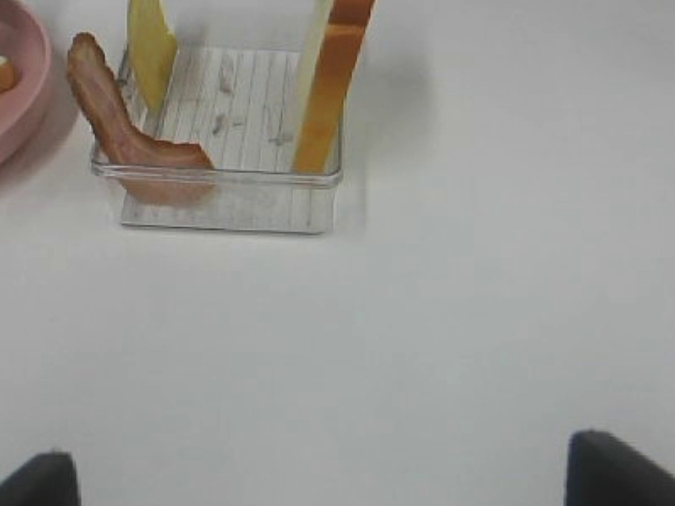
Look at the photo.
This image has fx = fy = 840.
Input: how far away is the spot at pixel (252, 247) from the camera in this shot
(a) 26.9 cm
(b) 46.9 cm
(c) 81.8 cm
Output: b
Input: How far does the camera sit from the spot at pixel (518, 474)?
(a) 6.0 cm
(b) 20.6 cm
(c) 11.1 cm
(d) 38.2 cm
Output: d
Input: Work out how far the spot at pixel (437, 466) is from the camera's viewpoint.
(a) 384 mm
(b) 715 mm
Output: a
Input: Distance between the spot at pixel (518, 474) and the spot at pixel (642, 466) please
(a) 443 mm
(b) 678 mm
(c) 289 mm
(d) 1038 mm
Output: c
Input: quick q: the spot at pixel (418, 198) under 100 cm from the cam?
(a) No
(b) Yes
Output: b
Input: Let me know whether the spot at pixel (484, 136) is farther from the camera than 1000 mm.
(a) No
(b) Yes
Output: a
